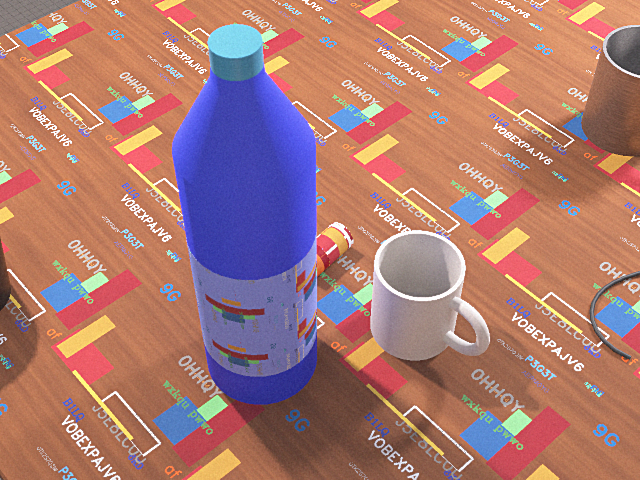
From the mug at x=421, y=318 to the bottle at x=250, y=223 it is 197 mm.
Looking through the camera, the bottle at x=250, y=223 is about 558 mm away.
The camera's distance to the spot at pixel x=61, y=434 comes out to 700 mm.
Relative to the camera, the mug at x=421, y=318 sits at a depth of 700 mm.
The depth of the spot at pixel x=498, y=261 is 810 mm.
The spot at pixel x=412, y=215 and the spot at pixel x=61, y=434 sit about 356 mm from each other.
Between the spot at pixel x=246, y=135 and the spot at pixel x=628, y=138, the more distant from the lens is the spot at pixel x=628, y=138.
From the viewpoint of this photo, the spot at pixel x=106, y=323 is 767 mm away.
